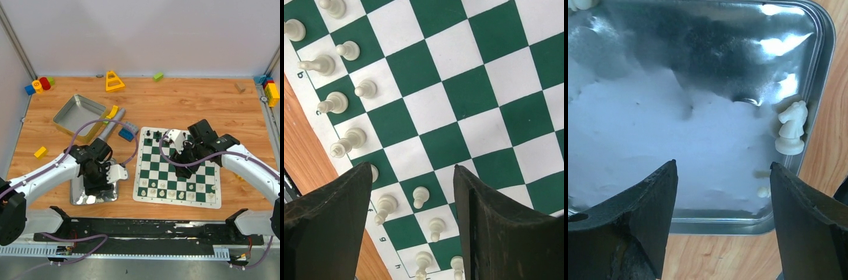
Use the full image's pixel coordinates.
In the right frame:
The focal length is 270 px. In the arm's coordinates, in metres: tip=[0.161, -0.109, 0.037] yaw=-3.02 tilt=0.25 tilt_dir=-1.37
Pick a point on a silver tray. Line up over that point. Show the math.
Silver tray: at (821, 53)
Spot straight below the gripper: (725, 134)
Gap right in the image ≈ 0.050 m
Gap up in the image ≈ 0.056 m
Image right, in the arm's axes = (cos(yaw), sin(yaw)) = (cos(-3.02), sin(-3.02)) = (-0.993, -0.121)
Image up, in the arm's axes = (-sin(yaw), cos(yaw)) = (0.121, -0.993)
Move = gap right · image right + gap up · image up = 0.050 · (-0.993, -0.121) + 0.056 · (0.121, -0.993) = (-0.043, -0.062) m
Target = tip + move = (0.161, -0.109) + (-0.043, -0.062) = (0.118, -0.171) m
Length of the move = √((-0.043)² + (-0.062)²) = 0.075 m
Lined up already (within 0.02 m)? 0.075 ≥ 0.02, so no
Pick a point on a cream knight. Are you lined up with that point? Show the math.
Cream knight: at (791, 127)
Spot straight below the gripper: (725, 134)
Gap right in the image ≈ 0.041 m
Gap up in the image ≈ 0.012 m
Image right, in the arm's axes = (cos(yaw), sin(yaw)) = (cos(-3.02), sin(-3.02)) = (-0.993, -0.121)
Image up, in the arm's axes = (-sin(yaw), cos(yaw)) = (0.121, -0.993)
Move = gap right · image right + gap up · image up = 0.041 · (-0.993, -0.121) + 0.012 · (0.121, -0.993) = (-0.039, -0.017) m
Target = tip + move = (0.161, -0.109) + (-0.039, -0.017) = (0.122, -0.126) m
Length of the move = √((-0.039)² + (-0.017)²) = 0.043 m
Lined up (within 0.02 m)? 0.043 ≥ 0.02, so no
